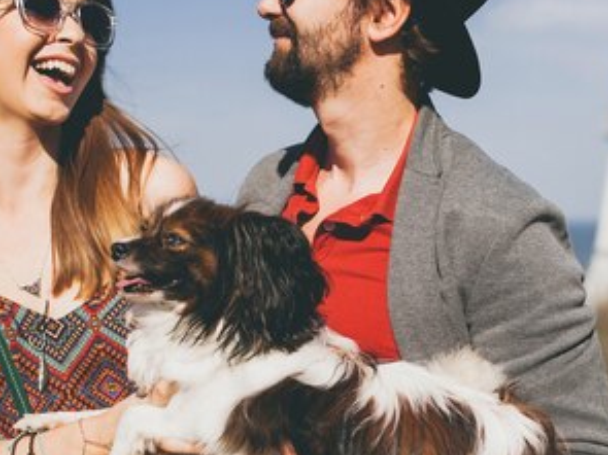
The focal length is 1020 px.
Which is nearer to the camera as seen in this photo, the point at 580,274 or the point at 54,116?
the point at 580,274

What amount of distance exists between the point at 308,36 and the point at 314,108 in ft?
0.67

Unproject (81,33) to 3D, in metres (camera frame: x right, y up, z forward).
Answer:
(-0.66, 0.58, 3.12)

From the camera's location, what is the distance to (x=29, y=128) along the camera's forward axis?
3167 mm

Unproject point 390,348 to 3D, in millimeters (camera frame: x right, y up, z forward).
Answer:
(231, -324, 2703)

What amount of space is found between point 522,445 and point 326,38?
122 centimetres

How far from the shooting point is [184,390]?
2.79 m

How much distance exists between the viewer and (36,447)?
2.65m

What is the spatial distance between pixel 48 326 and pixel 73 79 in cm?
78

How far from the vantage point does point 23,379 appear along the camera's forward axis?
9.37 feet

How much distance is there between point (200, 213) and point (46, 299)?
1.68ft

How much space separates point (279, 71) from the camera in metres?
2.92

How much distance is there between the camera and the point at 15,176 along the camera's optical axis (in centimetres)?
319

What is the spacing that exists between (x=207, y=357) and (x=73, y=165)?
820 mm

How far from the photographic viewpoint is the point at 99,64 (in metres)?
3.32

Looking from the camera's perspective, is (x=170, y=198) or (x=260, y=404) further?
(x=170, y=198)

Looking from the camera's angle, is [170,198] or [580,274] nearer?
[580,274]

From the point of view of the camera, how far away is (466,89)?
3011mm

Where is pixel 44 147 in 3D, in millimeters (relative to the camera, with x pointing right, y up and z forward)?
(-798, 247, 3231)

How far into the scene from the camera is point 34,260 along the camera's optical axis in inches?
120

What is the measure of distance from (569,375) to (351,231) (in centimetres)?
69
